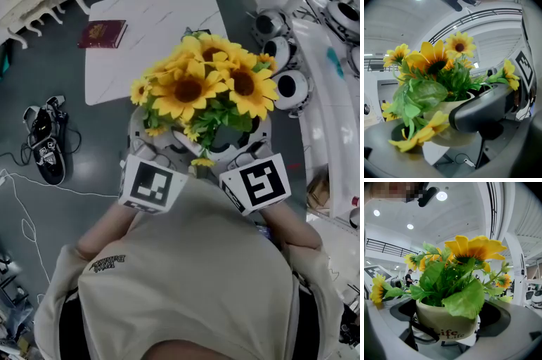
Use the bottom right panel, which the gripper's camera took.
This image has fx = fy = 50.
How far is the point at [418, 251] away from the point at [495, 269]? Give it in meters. 7.673 m
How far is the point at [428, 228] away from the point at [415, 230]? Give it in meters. 1.173 m
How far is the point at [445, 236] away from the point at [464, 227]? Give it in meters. 2.200 m
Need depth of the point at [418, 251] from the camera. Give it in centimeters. 487.4 cm
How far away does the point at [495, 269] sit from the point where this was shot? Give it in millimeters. 3783 mm
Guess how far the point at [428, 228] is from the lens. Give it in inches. 146.5 in
